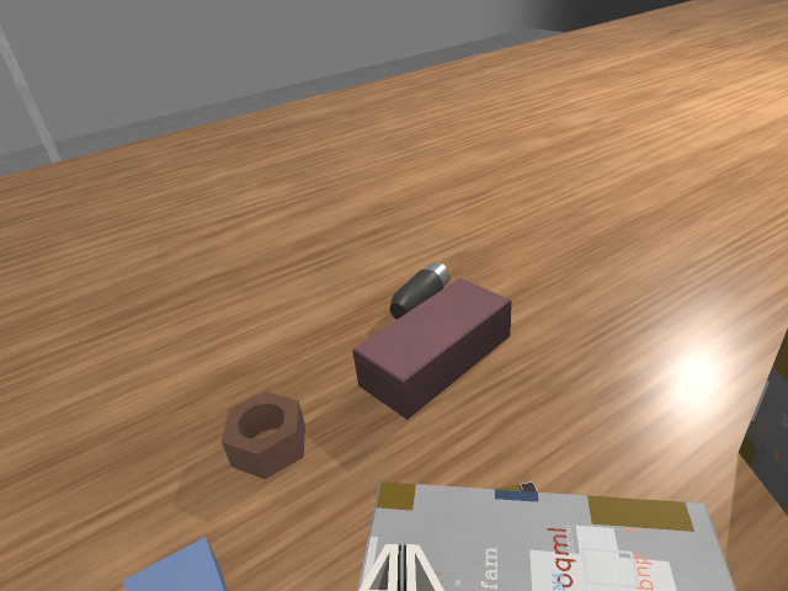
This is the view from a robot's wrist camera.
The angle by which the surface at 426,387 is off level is 90 degrees.
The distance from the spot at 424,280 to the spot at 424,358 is 7.7 centimetres.
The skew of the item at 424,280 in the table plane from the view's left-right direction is 56 degrees.
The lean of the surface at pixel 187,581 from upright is 90 degrees.
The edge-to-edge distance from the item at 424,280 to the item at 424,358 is 1.1 centimetres.
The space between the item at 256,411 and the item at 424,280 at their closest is 8.5 centimetres.
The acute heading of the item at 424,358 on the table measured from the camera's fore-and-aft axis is 49 degrees.
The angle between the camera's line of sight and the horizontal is 34 degrees.
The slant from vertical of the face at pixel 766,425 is 0 degrees.
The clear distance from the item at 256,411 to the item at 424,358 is 3.4 centimetres.
